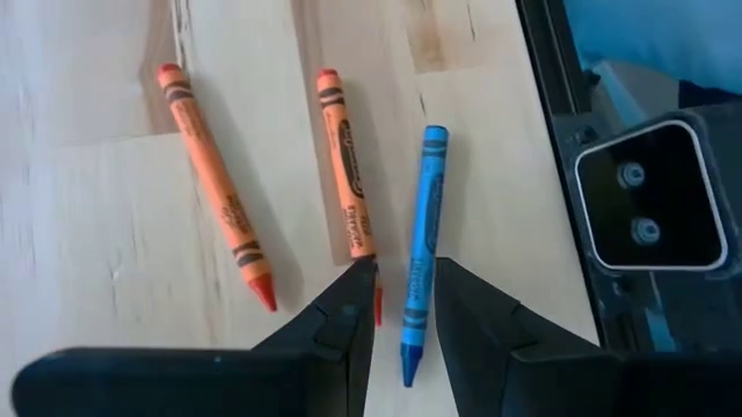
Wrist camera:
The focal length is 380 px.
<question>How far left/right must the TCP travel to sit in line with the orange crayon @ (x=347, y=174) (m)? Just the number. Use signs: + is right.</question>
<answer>-0.019</answer>
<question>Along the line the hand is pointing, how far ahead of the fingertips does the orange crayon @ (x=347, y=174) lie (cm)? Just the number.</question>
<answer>3.1</answer>
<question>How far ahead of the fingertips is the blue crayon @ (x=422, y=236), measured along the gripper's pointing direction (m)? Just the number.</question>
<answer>0.025</answer>
